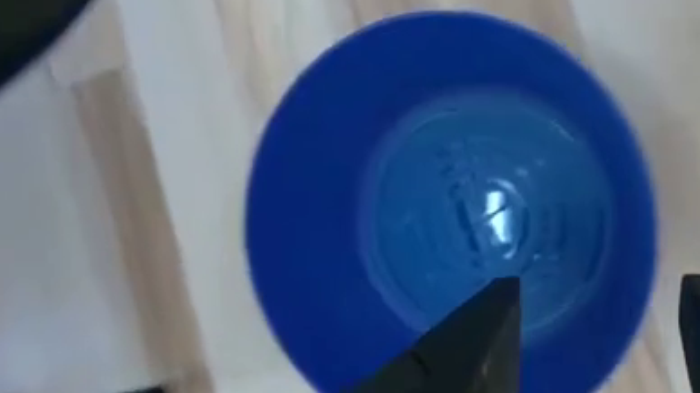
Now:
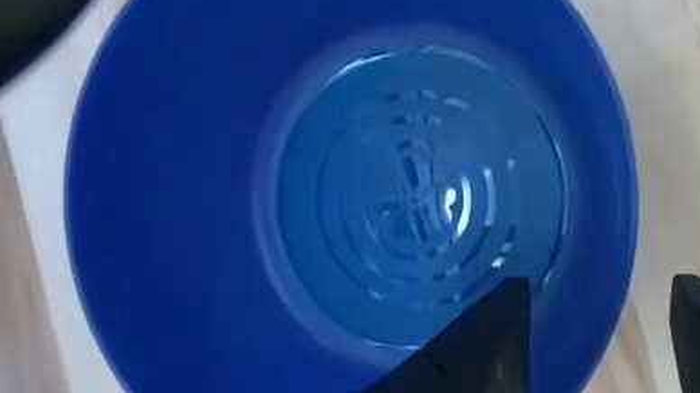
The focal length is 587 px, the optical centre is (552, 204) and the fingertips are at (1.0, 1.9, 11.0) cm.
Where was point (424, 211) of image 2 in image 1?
[492, 228]
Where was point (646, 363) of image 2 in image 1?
[662, 355]
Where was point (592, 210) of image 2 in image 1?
[623, 228]
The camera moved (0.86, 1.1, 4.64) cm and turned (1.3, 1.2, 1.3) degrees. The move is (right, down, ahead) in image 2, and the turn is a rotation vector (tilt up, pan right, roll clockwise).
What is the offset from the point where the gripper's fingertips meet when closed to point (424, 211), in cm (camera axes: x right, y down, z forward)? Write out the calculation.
In image 1: (492, 228)
Lens distortion: small
Corrected for the turn = (492, 228) rotated by (-1.3, -1.2, -1.3) degrees = (480, 243)
Disparity in x = 480 - 424 = 56 px
Pixels from centre = 480 - 552 = -72 px
Depth = (focal length * move right - pixels from centre * move ahead) / disparity = (587 * 0.86 - (-72) * 4.64) / 56 = (504.82 - (-334.08)) / 56 = 838.9 / 56 = 15.0 cm
Right of the camera = (x - centre x) * depth / focal length = (424 - 552) * 15.0 / 587 = -3.3 cm
Down from the camera = (y - centre y) * depth / focal length = (211 - 204) * 15.0 / 587 = 0.2 cm
Offset = (right, down, depth) - fingertips = (-3.3, 0.2, 15.0) - (1.0, 1.9, 11.0) = (-4.3, -1.7, 4.0) cm
Between the fingers? no
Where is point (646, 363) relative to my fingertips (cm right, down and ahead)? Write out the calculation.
In image 1: (662, 355)
Lens distortion: small
Corrected for the turn = (662, 355) rotated by (-1.3, -1.2, -1.3) degrees = (653, 366)
Disparity in x = 653 - 646 = 7 px, too small to triangulate
Depth ≈ 14.7 cm
Right of the camera = (x - centre x) * depth / focal length = (646 - 552) * 14.7 / 587 = 2.4 cm
Down from the camera = (y - centre y) * depth / focal length = (363 - 204) * 14.7 / 587 = 4.0 cm
Offset = (right, down, depth) - fingertips = (2.4, 4.0, 14.7) - (1.0, 1.9, 11.0) = (1.4, 2.1, 3.7) cm
Between the fingers? no
